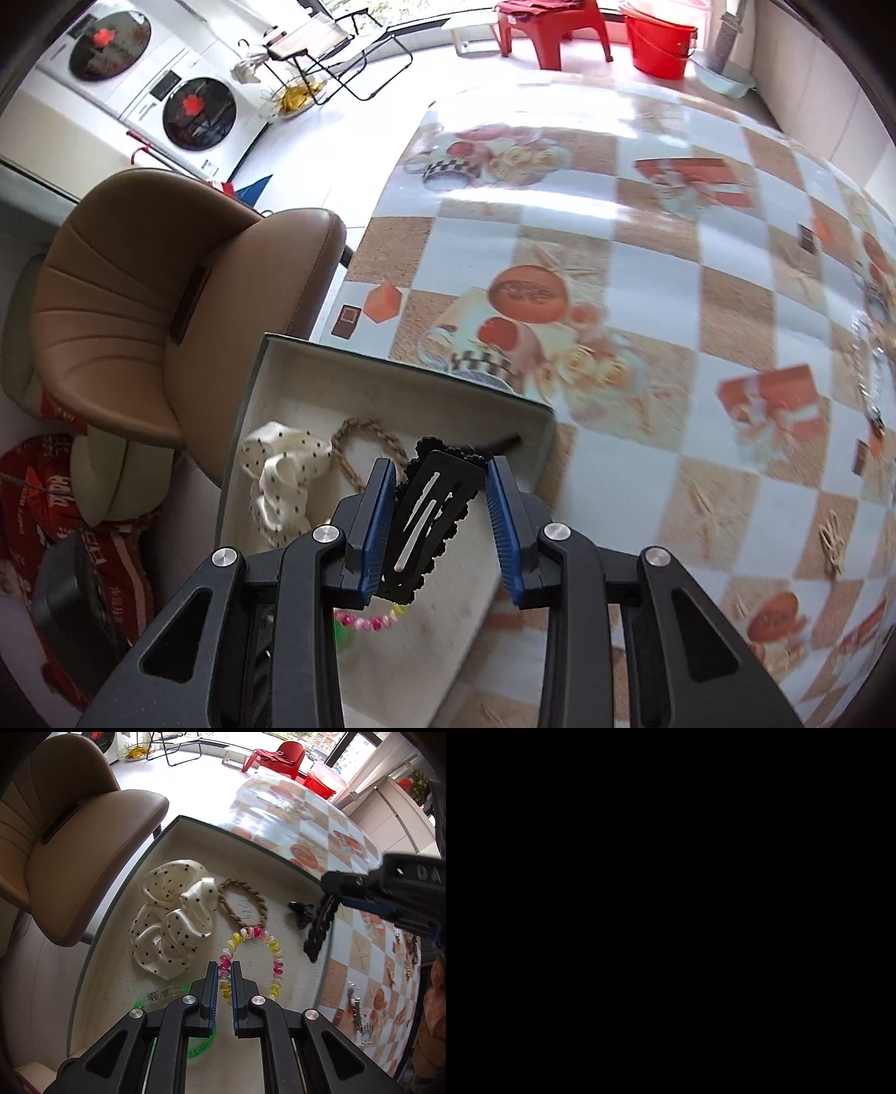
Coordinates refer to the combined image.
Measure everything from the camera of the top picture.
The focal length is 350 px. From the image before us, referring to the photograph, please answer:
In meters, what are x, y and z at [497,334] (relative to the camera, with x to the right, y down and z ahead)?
(0.037, -0.030, 0.212)

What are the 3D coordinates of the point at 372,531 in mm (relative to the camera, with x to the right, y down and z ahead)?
(-17, 38, 81)

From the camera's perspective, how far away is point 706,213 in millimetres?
172

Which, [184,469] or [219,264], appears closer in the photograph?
[219,264]

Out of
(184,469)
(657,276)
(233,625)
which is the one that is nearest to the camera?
(233,625)

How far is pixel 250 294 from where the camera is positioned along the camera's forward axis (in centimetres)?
48.7

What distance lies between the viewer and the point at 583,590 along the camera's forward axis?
57 millimetres

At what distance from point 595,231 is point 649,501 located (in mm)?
176

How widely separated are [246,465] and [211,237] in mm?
591

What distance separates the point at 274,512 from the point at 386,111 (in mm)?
1612

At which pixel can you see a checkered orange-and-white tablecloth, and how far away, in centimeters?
[644, 313], 18.2 centimeters

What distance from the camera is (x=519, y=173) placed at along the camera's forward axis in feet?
0.75

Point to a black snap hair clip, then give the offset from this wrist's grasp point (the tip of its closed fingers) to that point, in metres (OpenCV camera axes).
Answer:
[431,521], offset (-0.004, 0.017, -0.004)

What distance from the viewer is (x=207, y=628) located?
0.04m

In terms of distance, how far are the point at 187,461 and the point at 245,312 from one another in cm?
106.4

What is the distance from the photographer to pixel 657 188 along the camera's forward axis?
188 millimetres

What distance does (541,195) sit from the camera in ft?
0.72

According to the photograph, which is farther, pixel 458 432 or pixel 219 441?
pixel 219 441

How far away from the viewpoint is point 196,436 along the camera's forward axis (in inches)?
18.90
